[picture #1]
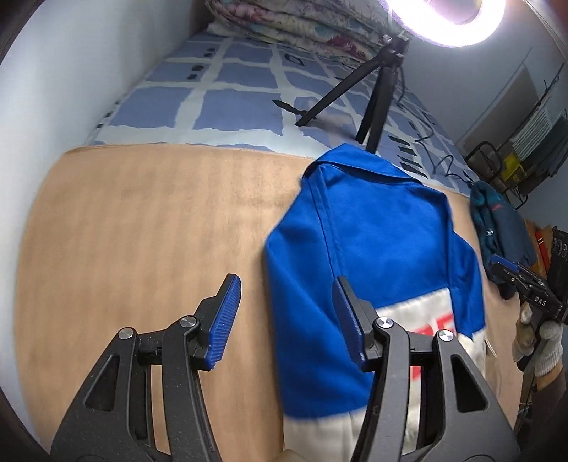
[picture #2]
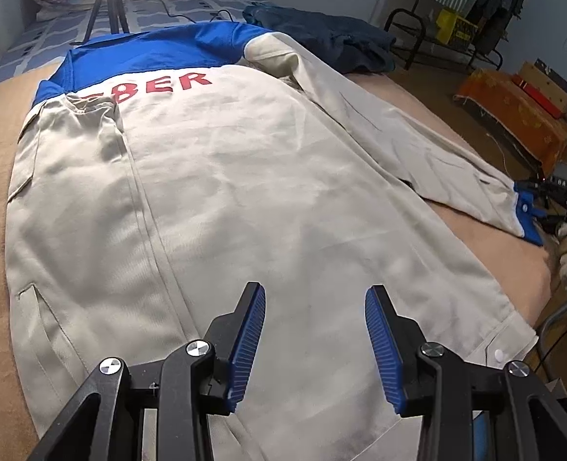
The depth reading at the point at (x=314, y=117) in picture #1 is 294 millimetres.
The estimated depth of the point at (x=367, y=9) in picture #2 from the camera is 1787 millimetres.
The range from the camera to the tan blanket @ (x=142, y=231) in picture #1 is 144 millimetres.
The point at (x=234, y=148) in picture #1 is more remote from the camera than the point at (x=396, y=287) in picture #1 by 31 millimetres.
